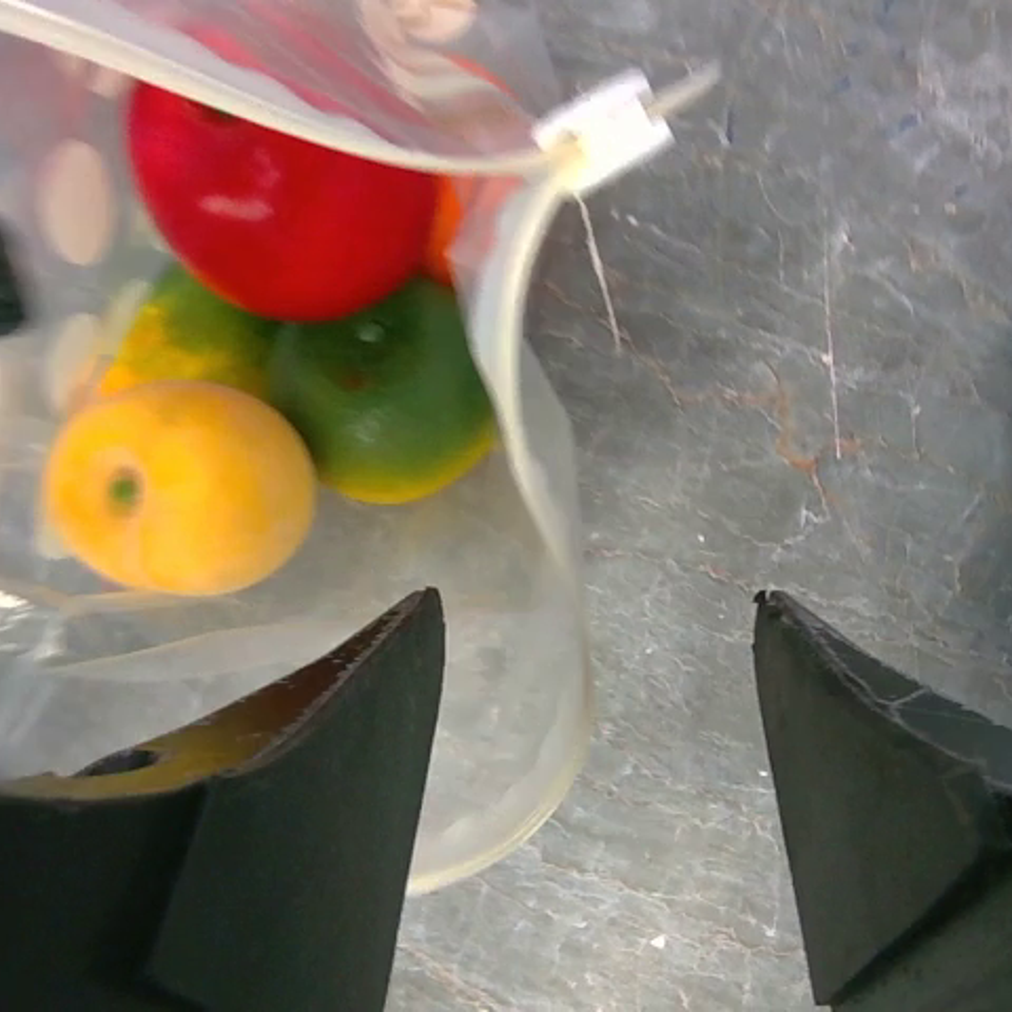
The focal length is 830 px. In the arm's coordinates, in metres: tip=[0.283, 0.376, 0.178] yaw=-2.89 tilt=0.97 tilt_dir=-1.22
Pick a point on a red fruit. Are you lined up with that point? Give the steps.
Red fruit: pixel (273, 201)
Where the gripper would land if it went straight down: (662, 586)
Offset right in the image ≈ -0.082 m
Offset up in the image ≈ 0.092 m
Image right, in the arm's axes = (cos(yaw), sin(yaw)) = (cos(-2.89), sin(-2.89)) = (-0.969, -0.249)
Image up, in the arm's axes = (-sin(yaw), cos(yaw)) = (0.249, -0.969)
Move = offset right × image right + offset up × image up = -0.082 × (-0.969, -0.249) + 0.092 × (0.249, -0.969) = (0.102, -0.069) m
Goal = tip + move = (0.283, 0.376) + (0.102, -0.069) = (0.385, 0.307) m
Length of the move = √(0.102² + (-0.069)²) = 0.123 m
Lined up (within 0.02 m)? 0.123 ≥ 0.02, so no
